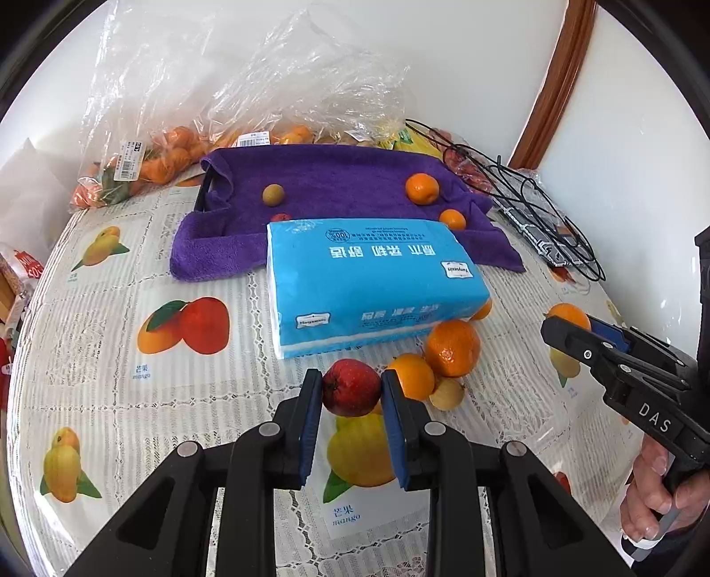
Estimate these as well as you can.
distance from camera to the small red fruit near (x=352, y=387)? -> 10.9 cm
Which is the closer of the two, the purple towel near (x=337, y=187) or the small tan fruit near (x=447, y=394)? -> The small tan fruit
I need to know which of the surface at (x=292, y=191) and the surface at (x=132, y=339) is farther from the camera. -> The surface at (x=292, y=191)
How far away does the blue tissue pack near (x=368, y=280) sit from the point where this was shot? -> 16.5 cm
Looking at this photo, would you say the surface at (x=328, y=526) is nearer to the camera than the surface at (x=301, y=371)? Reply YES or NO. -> YES
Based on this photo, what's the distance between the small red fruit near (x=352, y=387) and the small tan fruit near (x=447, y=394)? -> 9.5 cm
